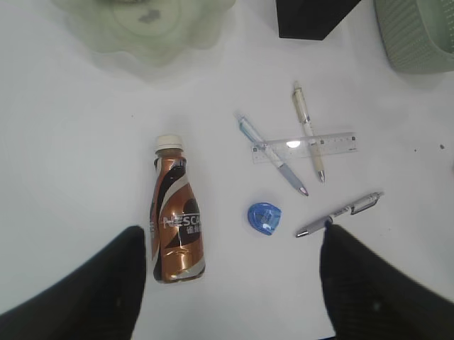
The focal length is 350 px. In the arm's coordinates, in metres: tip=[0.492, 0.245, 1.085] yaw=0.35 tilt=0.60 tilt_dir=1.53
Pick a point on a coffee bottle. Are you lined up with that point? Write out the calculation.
Coffee bottle: pixel (175, 213)
Where the gripper would land if it went straight down: (167, 231)
Offset right in the picture ~ 0.008 m
Offset up in the picture ~ 0.018 m
Picture right, in the arm's axes = (cos(yaw), sin(yaw)) = (cos(0.35), sin(0.35)) = (0.939, 0.343)
Picture up, in the arm's axes = (-sin(yaw), cos(yaw)) = (-0.343, 0.939)
Move = offset right * picture right + offset up * picture up = 0.008 * (0.939, 0.343) + 0.018 * (-0.343, 0.939) = (0.001, 0.020) m
Target = tip + move = (0.492, 0.245) + (0.001, 0.020) = (0.493, 0.265) m
Distance to move = sqrt(0.001**2 + 0.020**2) = 0.02002 m
Lined up (within 0.02 m)? 0.02002 >= 0.02, so no
